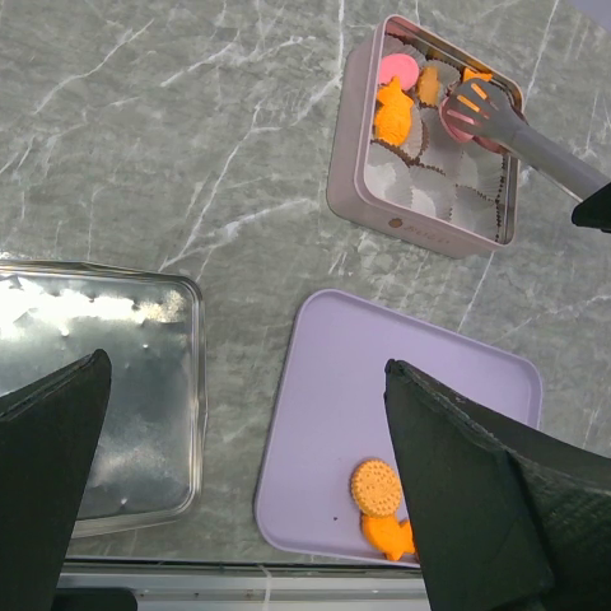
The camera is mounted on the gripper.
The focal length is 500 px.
The tin at pixel (x=420, y=232) lies ahead of the gripper tips, along the gripper axis, by 0.28 m.
From the hand's current position, the tin at pixel (x=420, y=232) is to the right.
